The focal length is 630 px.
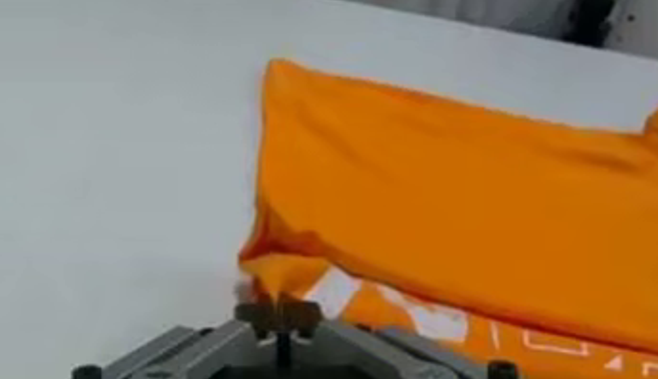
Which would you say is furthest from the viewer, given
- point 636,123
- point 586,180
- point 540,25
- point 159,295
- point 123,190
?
point 540,25

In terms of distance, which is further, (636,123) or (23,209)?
(636,123)

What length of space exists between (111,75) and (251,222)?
0.577 feet

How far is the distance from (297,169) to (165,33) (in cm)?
21.0

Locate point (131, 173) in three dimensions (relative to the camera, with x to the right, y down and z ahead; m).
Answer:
(-0.111, -0.009, 0.342)

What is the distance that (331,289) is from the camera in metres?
0.297

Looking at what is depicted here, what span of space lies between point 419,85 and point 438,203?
7.15 inches

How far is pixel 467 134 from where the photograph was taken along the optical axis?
47.3 centimetres

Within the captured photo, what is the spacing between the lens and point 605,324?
33.0 centimetres

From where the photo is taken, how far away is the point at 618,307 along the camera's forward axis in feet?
1.135

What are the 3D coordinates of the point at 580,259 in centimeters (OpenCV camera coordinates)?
(13.8, 3.8, 37.7)

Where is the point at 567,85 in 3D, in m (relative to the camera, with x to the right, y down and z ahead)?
(0.220, -0.099, 0.623)

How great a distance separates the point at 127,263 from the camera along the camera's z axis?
285 mm

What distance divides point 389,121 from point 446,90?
0.347 ft

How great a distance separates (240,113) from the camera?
428 millimetres

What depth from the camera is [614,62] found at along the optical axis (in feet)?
2.364

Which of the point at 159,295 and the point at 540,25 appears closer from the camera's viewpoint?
the point at 159,295

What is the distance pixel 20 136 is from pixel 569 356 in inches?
11.89

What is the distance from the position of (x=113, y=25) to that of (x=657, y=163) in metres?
0.434

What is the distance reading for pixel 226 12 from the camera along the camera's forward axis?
58.0cm

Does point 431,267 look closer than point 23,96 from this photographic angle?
Yes

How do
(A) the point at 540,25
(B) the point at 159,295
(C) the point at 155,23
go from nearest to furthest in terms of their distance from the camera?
(B) the point at 159,295 → (C) the point at 155,23 → (A) the point at 540,25

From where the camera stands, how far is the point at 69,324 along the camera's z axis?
24.9cm
